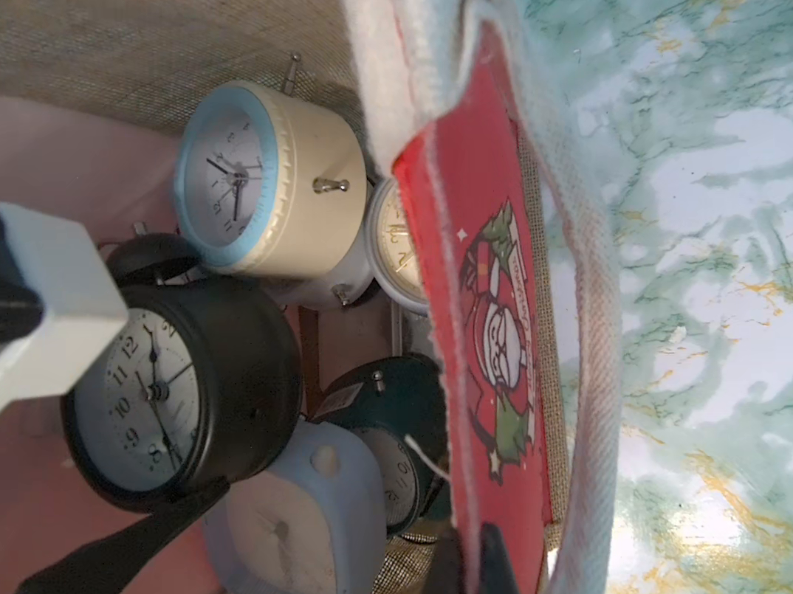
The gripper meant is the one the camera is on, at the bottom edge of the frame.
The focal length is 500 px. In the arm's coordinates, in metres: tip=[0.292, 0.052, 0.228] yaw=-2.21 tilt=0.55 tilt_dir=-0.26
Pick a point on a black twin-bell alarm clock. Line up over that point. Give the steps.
Black twin-bell alarm clock: at (186, 394)
Where the gripper would land: (520, 382)
Error right in the picture: about -0.112 m
Error up in the picture: about 0.014 m, ignoring height (the point only appears below the landing spot because of the viewpoint)
Picture right, in the arm's axes = (cos(yaw), sin(yaw)) = (cos(-2.21), sin(-2.21)) = (-0.597, -0.803)
Picture up, in the arm's axes = (-sin(yaw), cos(yaw)) = (0.803, -0.597)
Move = error right * picture right + error up * picture up = -0.112 * (-0.597, -0.803) + 0.014 * (0.803, -0.597) = (0.078, 0.082) m
Target = tip + move = (0.292, 0.052) + (0.078, 0.082) = (0.370, 0.134) m
Length of the move = sqrt(0.078^2 + 0.082^2) = 0.113 m
Lined up before the move (within 0.02 m)? 0.113 >= 0.02, so no
